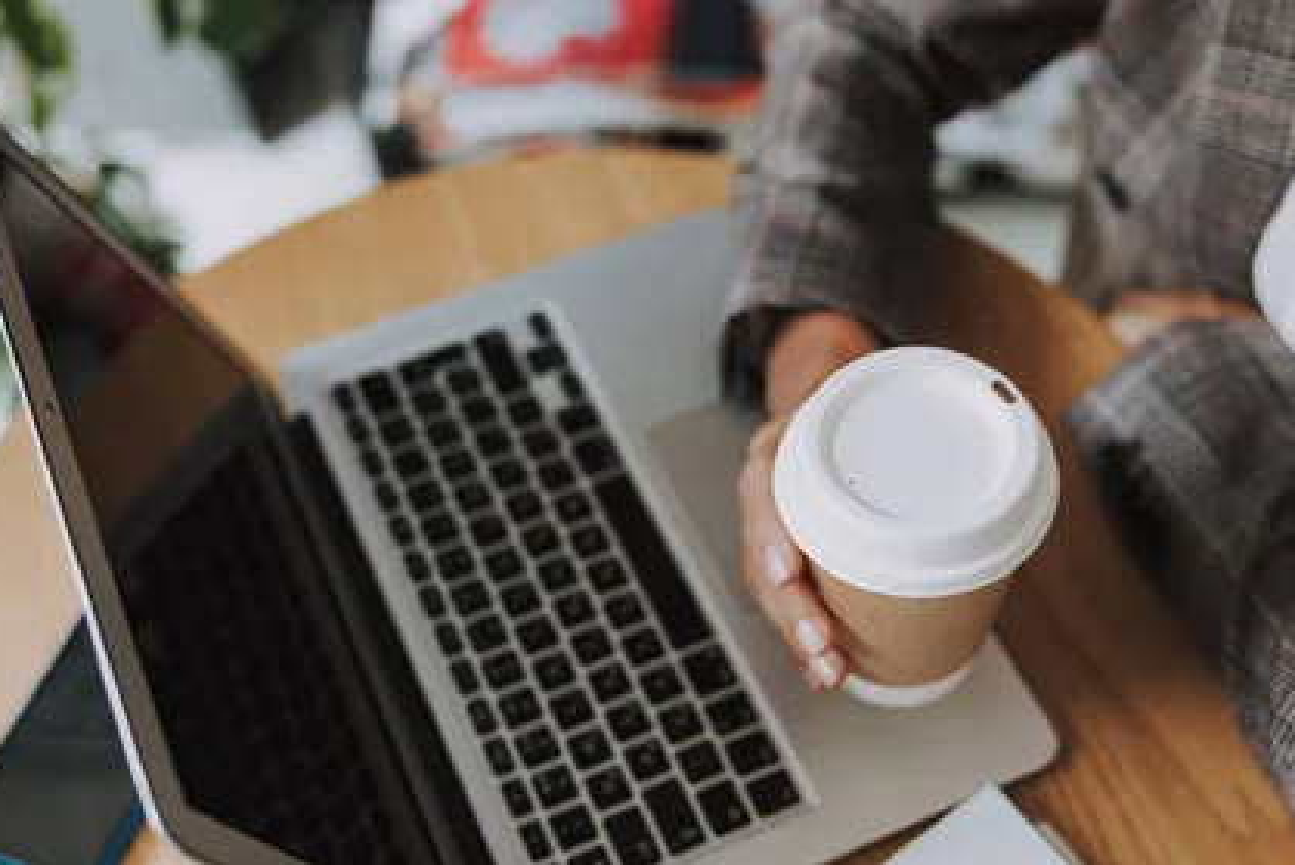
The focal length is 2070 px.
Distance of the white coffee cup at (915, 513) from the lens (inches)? approximately 22.1 in
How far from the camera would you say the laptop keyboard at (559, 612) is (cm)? approximately 71.1 cm
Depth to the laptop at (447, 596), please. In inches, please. approximately 28.2 in
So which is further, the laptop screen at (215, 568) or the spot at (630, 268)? the spot at (630, 268)
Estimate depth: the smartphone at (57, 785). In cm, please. approximately 70.0 cm
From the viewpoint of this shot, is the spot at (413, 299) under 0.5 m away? no
